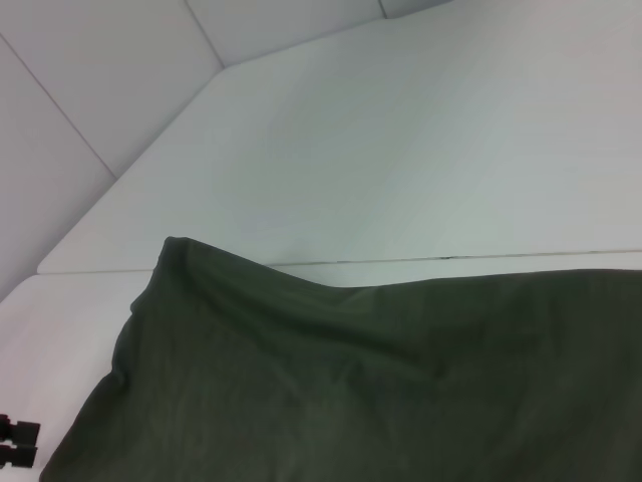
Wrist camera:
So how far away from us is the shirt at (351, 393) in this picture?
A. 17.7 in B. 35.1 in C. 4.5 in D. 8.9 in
A
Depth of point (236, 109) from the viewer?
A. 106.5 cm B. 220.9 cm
A
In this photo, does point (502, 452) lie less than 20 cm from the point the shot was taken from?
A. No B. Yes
A
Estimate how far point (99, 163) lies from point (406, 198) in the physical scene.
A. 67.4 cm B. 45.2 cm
A
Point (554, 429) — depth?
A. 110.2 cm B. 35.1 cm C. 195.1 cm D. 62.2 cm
B
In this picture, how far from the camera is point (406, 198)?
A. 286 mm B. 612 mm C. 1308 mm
B
